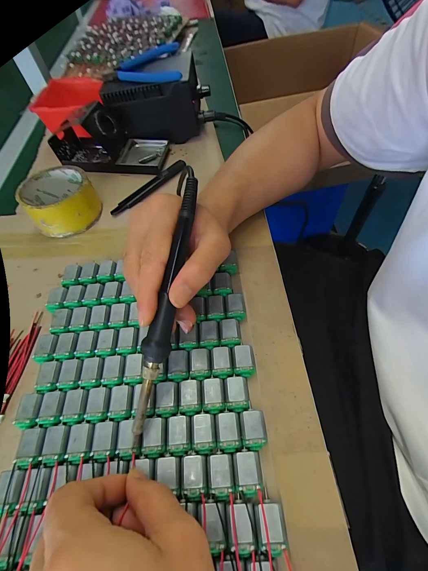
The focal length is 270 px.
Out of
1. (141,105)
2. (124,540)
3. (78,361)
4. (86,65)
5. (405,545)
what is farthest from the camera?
(86,65)

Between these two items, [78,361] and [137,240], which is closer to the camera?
[137,240]

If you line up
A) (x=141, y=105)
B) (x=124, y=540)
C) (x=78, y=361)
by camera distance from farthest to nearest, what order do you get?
(x=141, y=105) → (x=78, y=361) → (x=124, y=540)

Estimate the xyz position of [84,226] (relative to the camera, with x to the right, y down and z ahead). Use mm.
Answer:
(-169, -77, 347)

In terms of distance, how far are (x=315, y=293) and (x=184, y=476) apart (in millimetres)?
316

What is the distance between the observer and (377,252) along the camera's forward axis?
0.44 metres

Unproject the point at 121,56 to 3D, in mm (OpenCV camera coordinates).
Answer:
(-199, -494, 573)

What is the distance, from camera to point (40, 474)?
0.649 ft

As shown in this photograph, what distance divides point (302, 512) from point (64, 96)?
66.0 cm

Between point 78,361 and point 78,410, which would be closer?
point 78,410

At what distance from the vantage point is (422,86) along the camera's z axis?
0.22 meters

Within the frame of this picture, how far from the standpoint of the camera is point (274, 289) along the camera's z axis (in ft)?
0.94

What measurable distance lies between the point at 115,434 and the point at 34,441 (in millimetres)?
64

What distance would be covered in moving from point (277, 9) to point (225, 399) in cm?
151.5

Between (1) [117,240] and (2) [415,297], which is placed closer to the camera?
(2) [415,297]

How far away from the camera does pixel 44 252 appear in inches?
13.21

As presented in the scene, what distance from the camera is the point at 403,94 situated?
0.758 feet

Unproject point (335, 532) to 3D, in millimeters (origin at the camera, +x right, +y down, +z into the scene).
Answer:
(83, 169, 182)

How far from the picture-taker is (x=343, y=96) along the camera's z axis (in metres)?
0.29

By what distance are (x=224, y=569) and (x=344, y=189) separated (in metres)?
1.16

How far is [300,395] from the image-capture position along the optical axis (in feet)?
0.75

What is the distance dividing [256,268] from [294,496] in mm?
206

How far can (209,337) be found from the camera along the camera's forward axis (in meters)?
0.25
